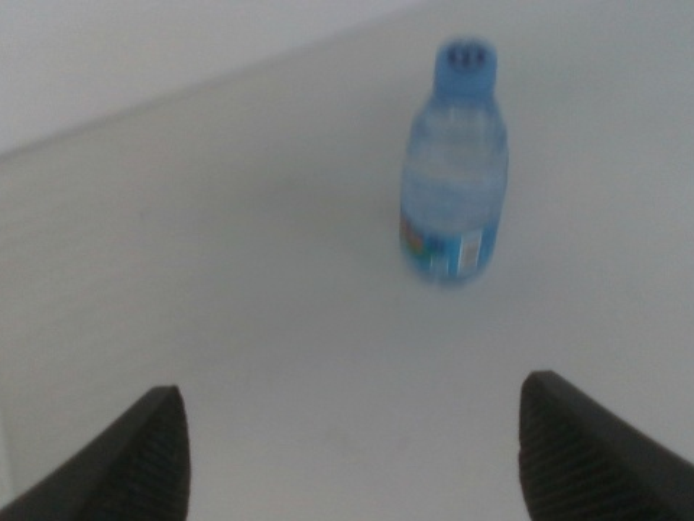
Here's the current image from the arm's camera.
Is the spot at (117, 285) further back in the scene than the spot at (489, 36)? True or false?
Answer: False
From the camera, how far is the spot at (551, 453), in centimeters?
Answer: 10.4cm
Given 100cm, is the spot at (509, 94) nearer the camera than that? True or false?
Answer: True
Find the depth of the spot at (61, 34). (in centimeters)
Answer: 48.3cm
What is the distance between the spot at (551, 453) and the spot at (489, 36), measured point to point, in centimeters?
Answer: 58.1cm
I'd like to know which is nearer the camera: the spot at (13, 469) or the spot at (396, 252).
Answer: The spot at (13, 469)
